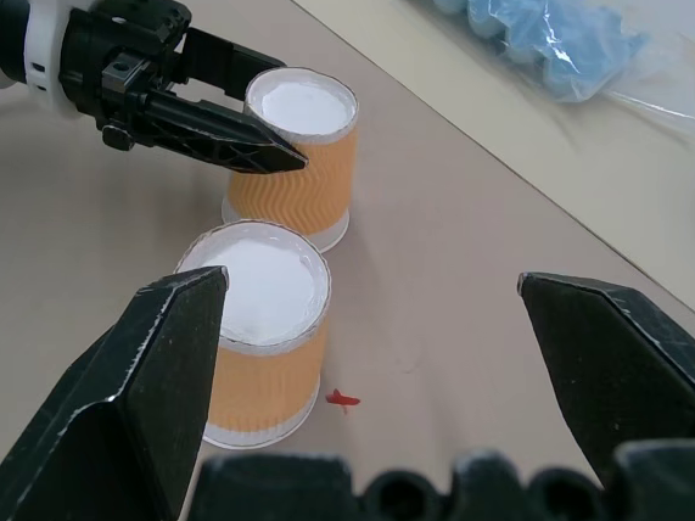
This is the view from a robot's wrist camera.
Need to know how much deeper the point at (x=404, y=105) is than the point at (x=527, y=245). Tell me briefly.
The gap is 62mm.
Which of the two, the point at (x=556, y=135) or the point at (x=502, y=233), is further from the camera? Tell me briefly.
The point at (x=556, y=135) is further.
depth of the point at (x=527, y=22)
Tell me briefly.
The depth is 416mm.
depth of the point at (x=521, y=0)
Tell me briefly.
I'd say 424mm.
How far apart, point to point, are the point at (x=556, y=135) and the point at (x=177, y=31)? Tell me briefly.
Approximately 314mm.
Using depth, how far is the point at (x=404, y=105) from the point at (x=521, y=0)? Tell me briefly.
roughly 161mm
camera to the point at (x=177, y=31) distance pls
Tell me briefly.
I'd say 218mm.
